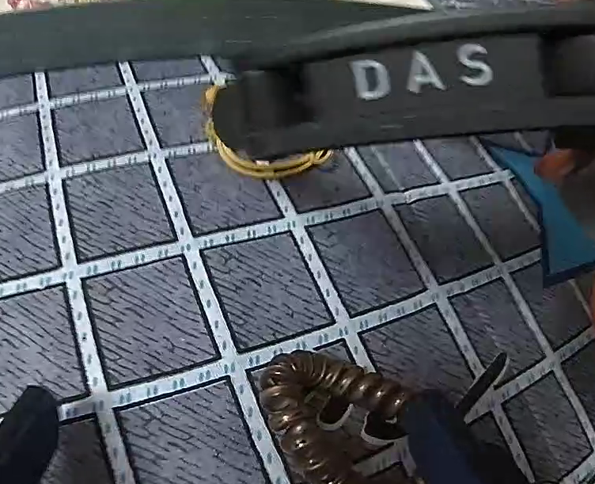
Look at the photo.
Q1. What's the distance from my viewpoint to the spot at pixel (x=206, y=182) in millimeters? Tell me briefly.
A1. Maybe 175 mm.

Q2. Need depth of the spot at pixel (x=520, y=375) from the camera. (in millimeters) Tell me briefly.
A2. Somewhere near 162 mm.

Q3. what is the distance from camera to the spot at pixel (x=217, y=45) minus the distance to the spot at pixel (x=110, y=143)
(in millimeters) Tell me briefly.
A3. Just about 43 mm.

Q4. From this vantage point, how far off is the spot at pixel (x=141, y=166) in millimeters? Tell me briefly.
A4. Roughly 172 mm.

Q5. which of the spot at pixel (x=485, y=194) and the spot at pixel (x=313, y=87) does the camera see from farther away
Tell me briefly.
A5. The spot at pixel (x=485, y=194), I'd say.

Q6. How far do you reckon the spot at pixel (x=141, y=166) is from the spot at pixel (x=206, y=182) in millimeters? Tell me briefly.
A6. I'd say 25 mm.

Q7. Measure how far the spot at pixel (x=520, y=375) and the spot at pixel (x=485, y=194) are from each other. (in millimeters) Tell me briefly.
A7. Close to 87 mm.

